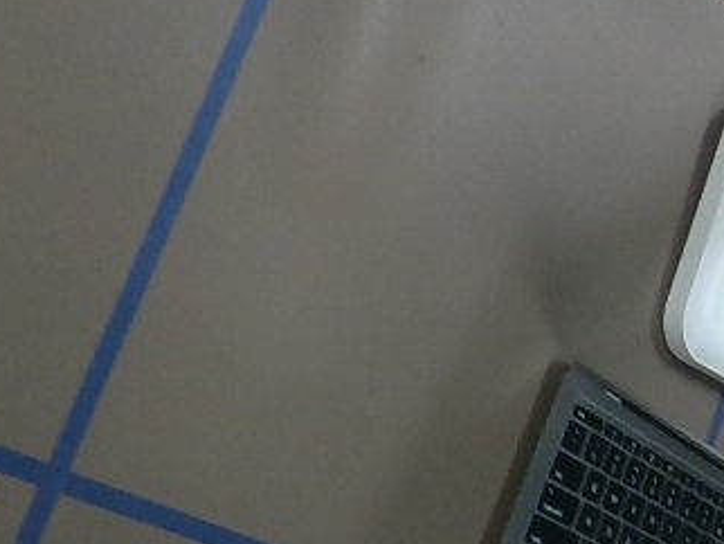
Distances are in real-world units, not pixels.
Question: Give me the direct distance from the spot at pixel x=509, y=495 to the spot at pixel x=666, y=21. No need to be exact.
Answer: Roughly 30 cm

Question: Given the spot at pixel x=68, y=484 and the spot at pixel x=614, y=311, return the one farther from the camera.
Answer: The spot at pixel x=614, y=311

Question: For the spot at pixel x=666, y=21 and the spot at pixel x=111, y=133, which is farther from the camera?
Answer: The spot at pixel x=666, y=21

Question: Tell me the distance from the viewpoint to the spot at pixel x=509, y=495. No need to be exact.
Answer: Roughly 58 cm

Question: What is the distance between the camera and the spot at pixel x=399, y=291? No need to be exact.
Answer: Roughly 53 cm

